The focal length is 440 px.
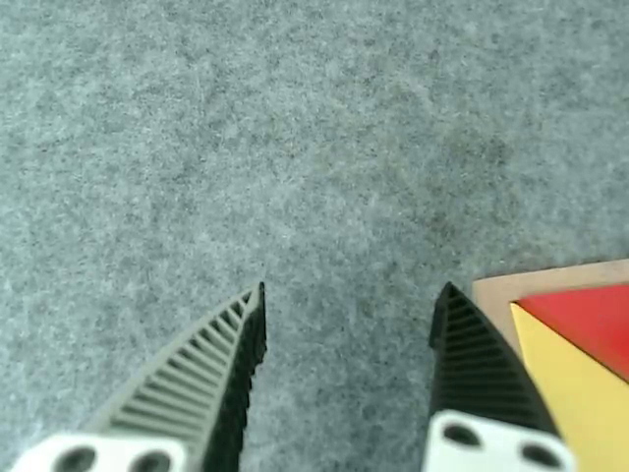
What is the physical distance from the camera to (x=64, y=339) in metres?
0.159

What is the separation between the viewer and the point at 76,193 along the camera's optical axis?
17.2 cm

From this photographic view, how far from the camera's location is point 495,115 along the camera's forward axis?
18.4 cm

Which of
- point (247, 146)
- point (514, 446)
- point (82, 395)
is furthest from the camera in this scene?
point (247, 146)

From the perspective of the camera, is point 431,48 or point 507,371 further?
point 431,48

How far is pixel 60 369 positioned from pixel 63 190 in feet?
0.219

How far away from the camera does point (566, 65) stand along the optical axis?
19.1 centimetres

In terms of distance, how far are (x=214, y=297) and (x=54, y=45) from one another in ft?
0.422

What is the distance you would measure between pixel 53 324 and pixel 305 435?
0.098 meters

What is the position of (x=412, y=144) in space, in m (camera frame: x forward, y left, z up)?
(0.180, -0.040, 0.037)

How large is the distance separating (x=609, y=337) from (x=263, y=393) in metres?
0.117

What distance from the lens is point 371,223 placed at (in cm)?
17.1

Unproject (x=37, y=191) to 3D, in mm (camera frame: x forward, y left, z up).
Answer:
(172, 106, 17)

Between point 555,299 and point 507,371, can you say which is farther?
point 555,299

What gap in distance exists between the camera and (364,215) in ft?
0.565

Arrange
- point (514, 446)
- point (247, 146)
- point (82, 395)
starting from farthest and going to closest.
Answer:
point (247, 146), point (82, 395), point (514, 446)

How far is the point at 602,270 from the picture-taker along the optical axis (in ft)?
0.544

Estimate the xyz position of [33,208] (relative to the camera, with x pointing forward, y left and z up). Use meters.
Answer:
(0.170, 0.107, 0.010)

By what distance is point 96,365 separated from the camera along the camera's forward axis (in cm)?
15.7

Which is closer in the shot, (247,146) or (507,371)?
(507,371)

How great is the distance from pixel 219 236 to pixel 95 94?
0.262 ft

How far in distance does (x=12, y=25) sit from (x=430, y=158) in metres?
0.187

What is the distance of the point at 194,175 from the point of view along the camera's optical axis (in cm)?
17.5
